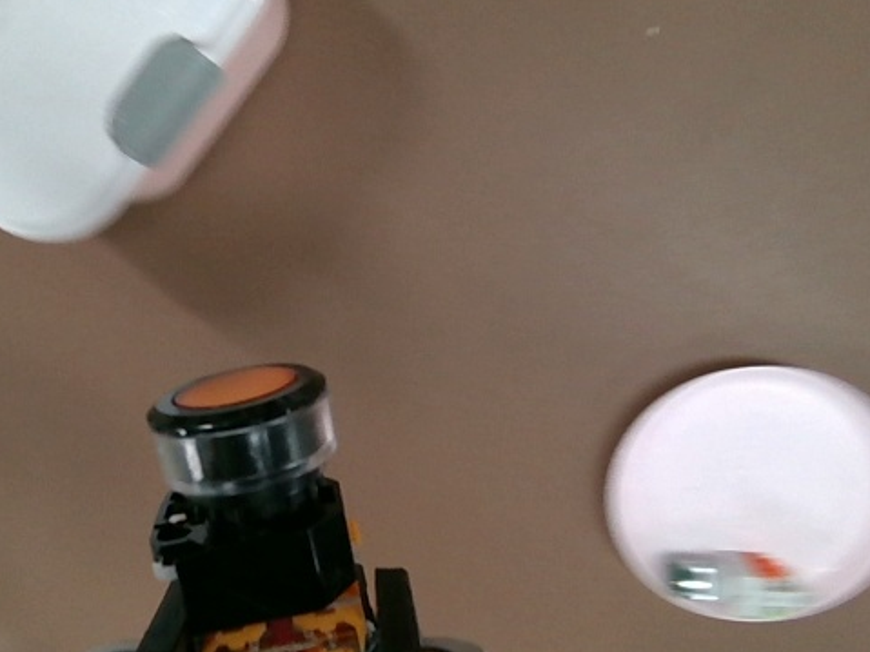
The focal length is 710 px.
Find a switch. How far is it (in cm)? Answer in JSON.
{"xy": [246, 513], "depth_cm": 13.0}
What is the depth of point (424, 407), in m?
0.525
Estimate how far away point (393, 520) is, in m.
0.545
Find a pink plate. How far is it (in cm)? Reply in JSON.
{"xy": [796, 440], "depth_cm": 47.7}
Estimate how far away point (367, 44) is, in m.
0.487
